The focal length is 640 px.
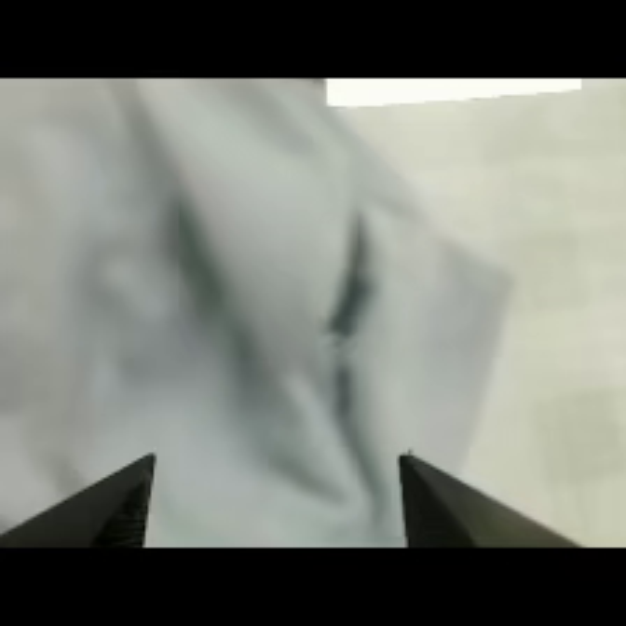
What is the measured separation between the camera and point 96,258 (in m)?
0.308

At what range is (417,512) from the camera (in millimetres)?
179

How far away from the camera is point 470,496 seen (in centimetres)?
16.1

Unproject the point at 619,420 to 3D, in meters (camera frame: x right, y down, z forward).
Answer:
(0.172, 0.036, 0.318)

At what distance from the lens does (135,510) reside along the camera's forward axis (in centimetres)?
17.5

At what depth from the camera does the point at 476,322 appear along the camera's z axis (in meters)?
0.323

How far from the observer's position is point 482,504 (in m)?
0.156

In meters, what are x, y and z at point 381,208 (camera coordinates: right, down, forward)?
(0.057, -0.072, 0.330)

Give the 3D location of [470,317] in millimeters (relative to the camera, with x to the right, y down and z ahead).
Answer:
(101, -16, 324)

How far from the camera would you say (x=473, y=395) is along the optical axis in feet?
1.033

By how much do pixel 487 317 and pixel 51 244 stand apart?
21.8 centimetres

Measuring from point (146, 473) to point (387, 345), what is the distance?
16.6 centimetres

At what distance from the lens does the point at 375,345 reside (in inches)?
12.42

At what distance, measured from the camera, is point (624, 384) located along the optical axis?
12.66 inches
